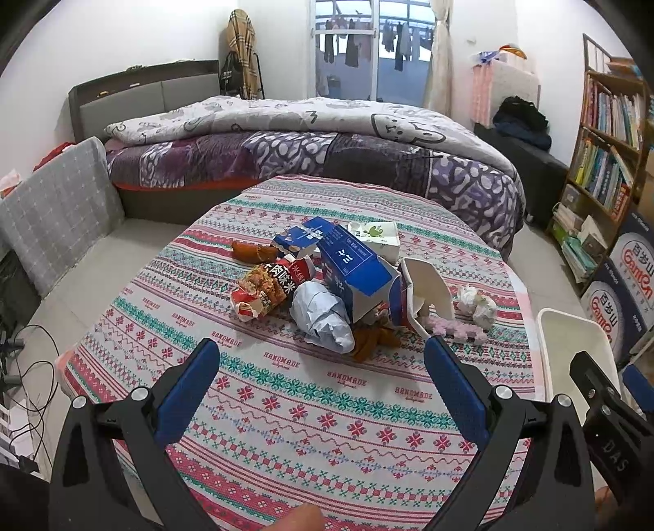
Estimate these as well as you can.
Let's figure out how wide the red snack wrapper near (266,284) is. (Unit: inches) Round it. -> 2 in
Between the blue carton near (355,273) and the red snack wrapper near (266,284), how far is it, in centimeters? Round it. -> 10 cm
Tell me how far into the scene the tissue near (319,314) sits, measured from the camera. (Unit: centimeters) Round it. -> 23 cm
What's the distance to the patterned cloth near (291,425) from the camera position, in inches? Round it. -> 8 in
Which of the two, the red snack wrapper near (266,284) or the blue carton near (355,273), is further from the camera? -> The red snack wrapper
